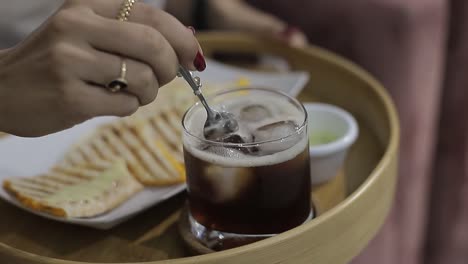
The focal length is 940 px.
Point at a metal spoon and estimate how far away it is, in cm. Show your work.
Pixel: (213, 116)
Endpoints: (181, 66), (226, 134)
Size in pixels = √((226 - 181)² + (134 - 66)²) = 82 px
Actual size ≈ 5.5 cm
Distance from the camera = focal length · actual size / size in pixels = 940 · 5.5 / 82 = 63.0 cm
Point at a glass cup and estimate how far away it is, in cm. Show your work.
Pixel: (248, 168)
Endpoints: (228, 246), (268, 90)
Size in pixels = √((268 - 228)² + (246 - 90)²) = 161 px
Actual size ≈ 10.7 cm
Distance from the camera = focal length · actual size / size in pixels = 940 · 10.7 / 161 = 62.5 cm
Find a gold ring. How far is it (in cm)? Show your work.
Pixel: (119, 80)
Endpoints: (113, 92), (126, 63)
Size in pixels = √((126 - 113)² + (92 - 63)²) = 32 px
Actual size ≈ 1.9 cm
Distance from the camera = focal length · actual size / size in pixels = 940 · 1.9 / 32 = 55.8 cm
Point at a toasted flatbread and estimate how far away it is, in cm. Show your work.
Pixel: (76, 189)
Endpoints: (8, 191), (142, 185)
Size in pixels = √((142 - 8)² + (191 - 185)²) = 134 px
Actual size ≈ 9.9 cm
Distance from the camera = focal length · actual size / size in pixels = 940 · 9.9 / 134 = 69.4 cm
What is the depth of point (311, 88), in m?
0.87
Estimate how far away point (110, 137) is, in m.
0.76
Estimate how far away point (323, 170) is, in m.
0.72
